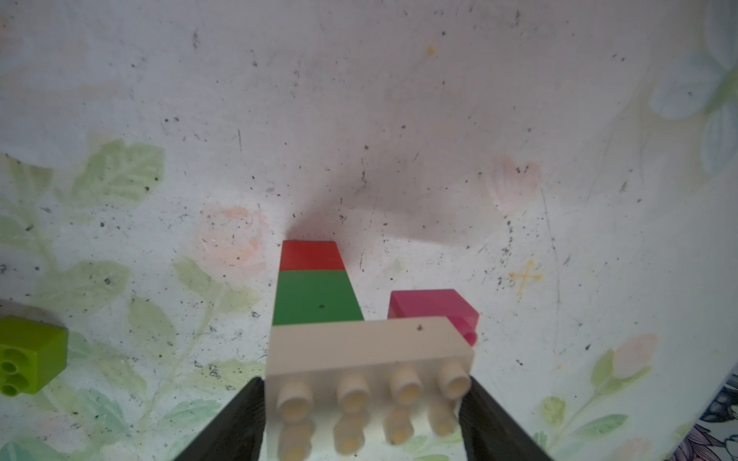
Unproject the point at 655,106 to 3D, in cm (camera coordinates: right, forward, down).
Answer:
(17.7, 15.6, -7.5)

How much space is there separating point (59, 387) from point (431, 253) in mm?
270

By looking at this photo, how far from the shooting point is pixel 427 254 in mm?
173

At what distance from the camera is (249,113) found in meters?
0.136

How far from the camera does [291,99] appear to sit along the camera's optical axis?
135 mm

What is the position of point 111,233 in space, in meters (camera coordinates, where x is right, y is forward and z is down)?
(-0.144, 0.148, -0.004)

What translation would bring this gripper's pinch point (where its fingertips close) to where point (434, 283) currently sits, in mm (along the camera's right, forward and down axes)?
(50, 85, -23)

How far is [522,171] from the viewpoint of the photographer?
0.161m

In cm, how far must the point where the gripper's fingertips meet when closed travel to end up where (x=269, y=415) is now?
3.5

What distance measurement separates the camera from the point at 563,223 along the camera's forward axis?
17.5 cm

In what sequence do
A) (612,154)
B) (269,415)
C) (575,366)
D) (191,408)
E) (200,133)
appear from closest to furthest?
(269,415), (200,133), (612,154), (191,408), (575,366)

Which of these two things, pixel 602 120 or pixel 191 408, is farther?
pixel 191 408

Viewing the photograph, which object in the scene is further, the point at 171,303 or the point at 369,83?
the point at 171,303

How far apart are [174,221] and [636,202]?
0.297m

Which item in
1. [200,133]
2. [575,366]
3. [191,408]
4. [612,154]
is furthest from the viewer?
[575,366]

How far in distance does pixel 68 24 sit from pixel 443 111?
182 mm

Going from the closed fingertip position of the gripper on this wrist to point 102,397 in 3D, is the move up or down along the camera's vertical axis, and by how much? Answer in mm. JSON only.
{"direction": "down", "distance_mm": 53}

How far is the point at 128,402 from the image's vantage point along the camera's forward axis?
18.7 centimetres

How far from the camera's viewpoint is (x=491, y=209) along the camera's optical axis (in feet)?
0.547

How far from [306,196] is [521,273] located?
0.158 meters

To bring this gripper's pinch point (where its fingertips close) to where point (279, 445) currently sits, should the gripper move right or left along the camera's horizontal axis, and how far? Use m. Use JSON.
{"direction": "left", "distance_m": 0.024}

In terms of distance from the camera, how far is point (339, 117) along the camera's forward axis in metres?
0.140

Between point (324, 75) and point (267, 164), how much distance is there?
5.3 centimetres

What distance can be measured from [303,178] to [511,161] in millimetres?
126

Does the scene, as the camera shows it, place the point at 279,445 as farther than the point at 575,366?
No

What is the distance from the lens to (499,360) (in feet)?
0.688

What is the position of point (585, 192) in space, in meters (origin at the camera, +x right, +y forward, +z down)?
(0.146, 0.169, -0.030)
